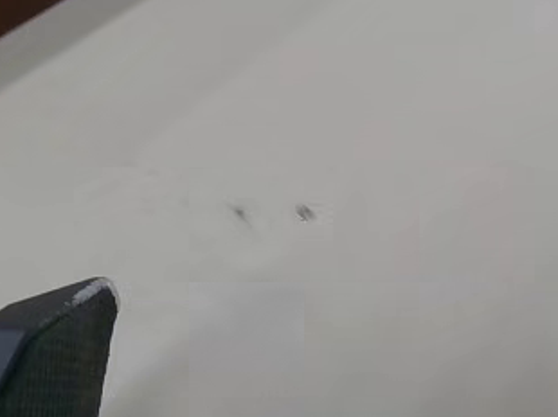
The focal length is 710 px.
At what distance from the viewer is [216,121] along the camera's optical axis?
0.183 metres

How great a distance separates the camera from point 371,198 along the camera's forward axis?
0.160 metres

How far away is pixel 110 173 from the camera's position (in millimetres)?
174

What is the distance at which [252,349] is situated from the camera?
137mm

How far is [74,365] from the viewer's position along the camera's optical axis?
0.085 metres

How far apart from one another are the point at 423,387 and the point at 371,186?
2.07 inches

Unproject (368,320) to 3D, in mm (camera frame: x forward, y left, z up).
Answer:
(138, -18, -23)

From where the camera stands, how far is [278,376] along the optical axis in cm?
13.3

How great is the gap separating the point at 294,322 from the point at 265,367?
0.037 ft

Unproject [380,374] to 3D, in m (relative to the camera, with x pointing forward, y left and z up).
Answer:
(0.130, -0.019, -0.032)

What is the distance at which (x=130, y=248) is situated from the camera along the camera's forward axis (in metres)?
0.157

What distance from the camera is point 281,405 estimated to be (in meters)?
0.129

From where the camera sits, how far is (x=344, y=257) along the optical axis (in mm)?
149

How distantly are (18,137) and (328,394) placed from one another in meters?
0.110

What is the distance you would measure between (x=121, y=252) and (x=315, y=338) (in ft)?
0.161

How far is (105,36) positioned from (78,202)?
67 millimetres

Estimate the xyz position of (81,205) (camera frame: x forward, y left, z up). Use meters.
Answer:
(0.168, 0.047, 0.000)
